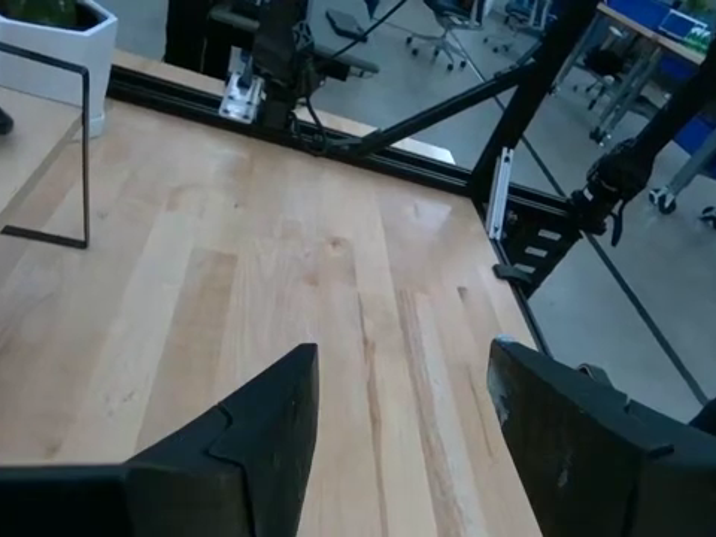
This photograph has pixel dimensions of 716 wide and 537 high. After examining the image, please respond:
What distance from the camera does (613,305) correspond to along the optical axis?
263.5 centimetres

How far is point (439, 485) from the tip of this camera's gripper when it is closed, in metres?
0.349

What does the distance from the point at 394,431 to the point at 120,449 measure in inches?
8.86

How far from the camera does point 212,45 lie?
1010mm

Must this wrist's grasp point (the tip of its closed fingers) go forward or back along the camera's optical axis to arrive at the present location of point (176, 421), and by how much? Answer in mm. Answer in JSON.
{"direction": "forward", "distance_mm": 263}

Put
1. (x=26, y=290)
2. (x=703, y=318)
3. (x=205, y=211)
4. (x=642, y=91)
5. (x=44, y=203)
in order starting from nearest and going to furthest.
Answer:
(x=26, y=290)
(x=44, y=203)
(x=205, y=211)
(x=703, y=318)
(x=642, y=91)

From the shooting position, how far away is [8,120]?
0.315 metres

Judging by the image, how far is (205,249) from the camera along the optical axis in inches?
20.78

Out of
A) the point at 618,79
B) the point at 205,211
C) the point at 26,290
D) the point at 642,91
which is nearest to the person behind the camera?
the point at 26,290

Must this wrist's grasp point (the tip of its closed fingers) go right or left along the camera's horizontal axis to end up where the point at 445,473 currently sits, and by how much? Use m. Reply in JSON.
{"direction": "right", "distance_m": 0.067}

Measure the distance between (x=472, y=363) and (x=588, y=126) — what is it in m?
5.379

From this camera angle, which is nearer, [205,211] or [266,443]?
[266,443]

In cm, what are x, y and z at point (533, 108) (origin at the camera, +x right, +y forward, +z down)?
(27.2, 75.2, -24.9)

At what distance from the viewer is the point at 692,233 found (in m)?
3.917

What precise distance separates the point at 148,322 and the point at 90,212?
0.536 ft

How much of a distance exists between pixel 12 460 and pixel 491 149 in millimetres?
741

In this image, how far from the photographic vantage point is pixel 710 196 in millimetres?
4500

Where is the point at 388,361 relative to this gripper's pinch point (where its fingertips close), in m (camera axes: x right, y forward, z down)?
(0.022, 0.389, 0.076)

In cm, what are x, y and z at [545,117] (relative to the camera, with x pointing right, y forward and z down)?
(185.7, 480.4, -150.4)

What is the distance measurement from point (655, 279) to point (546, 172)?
42.59 inches

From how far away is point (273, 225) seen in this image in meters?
0.602

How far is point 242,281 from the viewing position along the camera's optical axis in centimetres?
51.1

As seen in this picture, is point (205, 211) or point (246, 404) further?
point (205, 211)

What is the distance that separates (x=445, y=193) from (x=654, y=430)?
0.797 metres

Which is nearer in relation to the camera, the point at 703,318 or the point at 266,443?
the point at 266,443

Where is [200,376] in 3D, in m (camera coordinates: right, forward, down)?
(-0.135, 0.409, 0.092)

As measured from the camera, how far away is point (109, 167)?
57.7cm
